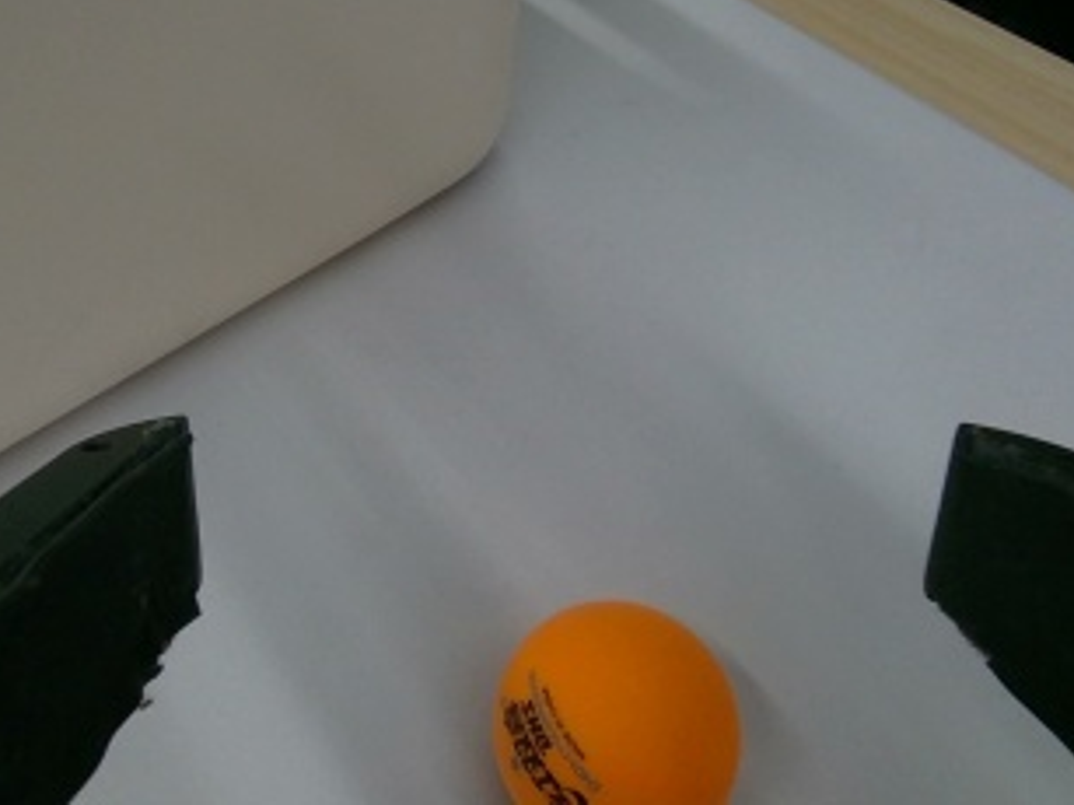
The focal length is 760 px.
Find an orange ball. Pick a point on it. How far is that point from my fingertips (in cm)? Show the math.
Where the fingertips would meet: at (545, 429), depth ≈ 11.2 cm
Orange ball: at (620, 701), depth ≈ 11.3 cm
Forward = object depth − fingertip depth = 11.3 − 11.2 = 0.1 cm
Right of the fingertips ≈ 1.1 cm
Down from the fingertips ≈ 4.1 cm
Total distance = √(forward² + right² + down²) = √(0.1² + 1.1² + 4.1²) = 4.2 cm
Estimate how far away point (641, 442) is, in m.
0.179
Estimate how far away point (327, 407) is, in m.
0.183
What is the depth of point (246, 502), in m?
0.170
